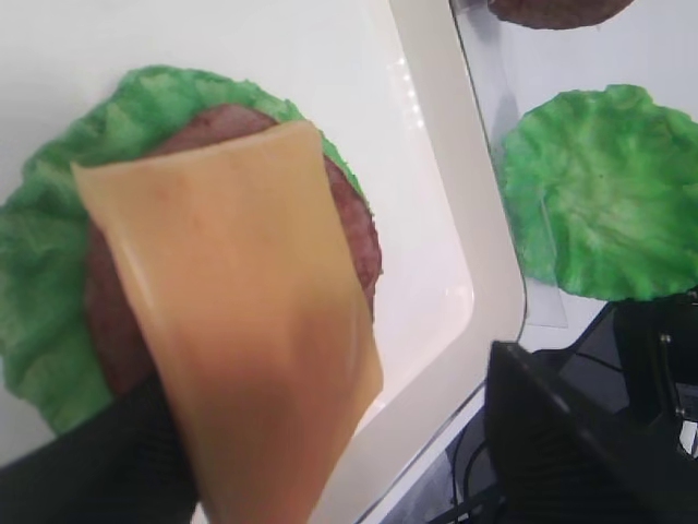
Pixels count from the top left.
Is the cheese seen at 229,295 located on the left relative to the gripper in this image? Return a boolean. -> True
